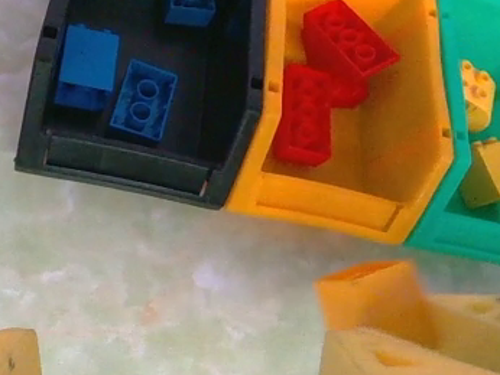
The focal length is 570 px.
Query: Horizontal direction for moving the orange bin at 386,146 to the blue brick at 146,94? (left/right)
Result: left
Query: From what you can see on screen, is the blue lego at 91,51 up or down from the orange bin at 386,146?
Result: up
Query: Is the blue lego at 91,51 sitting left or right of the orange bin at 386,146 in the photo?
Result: left
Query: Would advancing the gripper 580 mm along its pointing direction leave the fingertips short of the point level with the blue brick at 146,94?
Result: no
